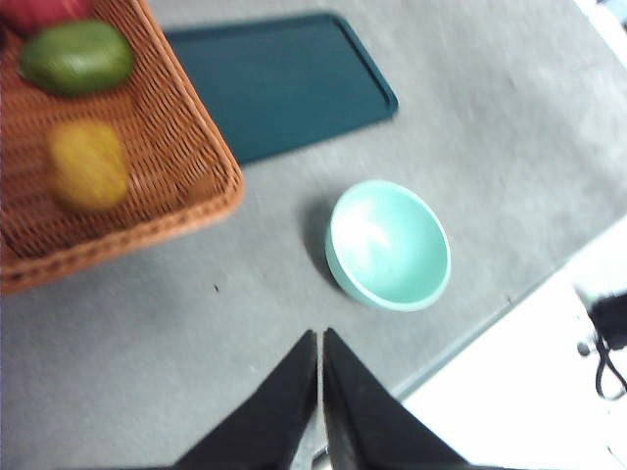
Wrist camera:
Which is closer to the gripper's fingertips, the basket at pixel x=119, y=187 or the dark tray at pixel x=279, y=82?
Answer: basket
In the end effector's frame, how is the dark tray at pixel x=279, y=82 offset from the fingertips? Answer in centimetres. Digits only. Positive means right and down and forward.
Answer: -4.5, -5.7, 40.2
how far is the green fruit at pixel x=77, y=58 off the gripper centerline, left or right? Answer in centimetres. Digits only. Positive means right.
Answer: -18.4
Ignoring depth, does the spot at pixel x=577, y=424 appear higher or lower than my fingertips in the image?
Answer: Lower.
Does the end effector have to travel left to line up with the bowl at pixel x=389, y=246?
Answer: No.
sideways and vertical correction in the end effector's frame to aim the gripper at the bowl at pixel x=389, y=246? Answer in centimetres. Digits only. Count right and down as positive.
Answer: 7.0, 10.0
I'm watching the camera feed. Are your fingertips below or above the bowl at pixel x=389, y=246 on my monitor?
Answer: Below.
